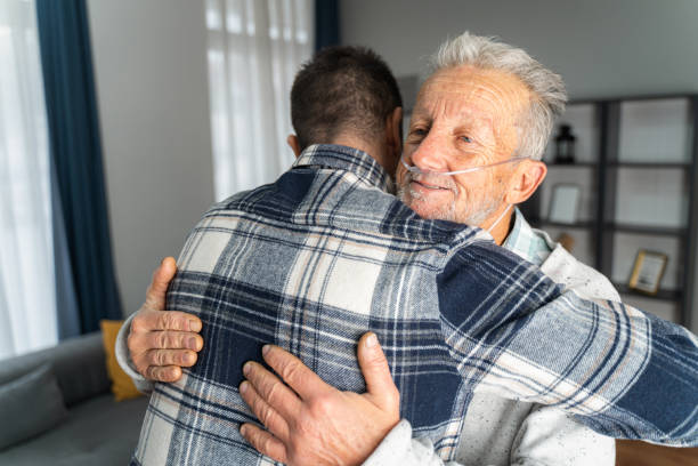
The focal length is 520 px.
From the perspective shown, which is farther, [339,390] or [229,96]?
[229,96]

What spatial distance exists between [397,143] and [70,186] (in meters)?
3.19

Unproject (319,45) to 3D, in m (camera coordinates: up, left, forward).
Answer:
(2.01, 0.31, 5.57)

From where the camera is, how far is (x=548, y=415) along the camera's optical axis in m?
0.90

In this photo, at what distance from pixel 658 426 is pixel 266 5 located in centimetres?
507

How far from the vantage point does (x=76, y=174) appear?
3703 mm

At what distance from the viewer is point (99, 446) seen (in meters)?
2.78

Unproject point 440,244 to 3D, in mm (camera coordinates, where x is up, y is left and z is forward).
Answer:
(-17, -128, 728)

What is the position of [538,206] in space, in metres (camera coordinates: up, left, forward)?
(0.24, -1.73, 4.75)

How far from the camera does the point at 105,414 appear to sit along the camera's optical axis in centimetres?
310

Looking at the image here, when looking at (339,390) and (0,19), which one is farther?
(0,19)

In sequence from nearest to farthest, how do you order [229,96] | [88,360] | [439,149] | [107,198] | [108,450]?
1. [439,149]
2. [108,450]
3. [88,360]
4. [107,198]
5. [229,96]

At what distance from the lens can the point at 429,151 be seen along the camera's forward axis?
1098mm

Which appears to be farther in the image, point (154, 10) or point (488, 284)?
point (154, 10)

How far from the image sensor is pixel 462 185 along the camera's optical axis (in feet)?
3.65

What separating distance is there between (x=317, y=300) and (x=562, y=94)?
31.2 inches

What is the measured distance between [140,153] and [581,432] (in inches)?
157

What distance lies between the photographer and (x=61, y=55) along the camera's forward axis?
3.55 m

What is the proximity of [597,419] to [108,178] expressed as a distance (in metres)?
3.95

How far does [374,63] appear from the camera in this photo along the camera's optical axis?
1.28 metres

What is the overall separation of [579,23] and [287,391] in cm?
471

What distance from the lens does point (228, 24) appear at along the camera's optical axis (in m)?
4.69

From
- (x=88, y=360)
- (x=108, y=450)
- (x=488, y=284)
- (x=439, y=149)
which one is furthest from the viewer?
(x=88, y=360)
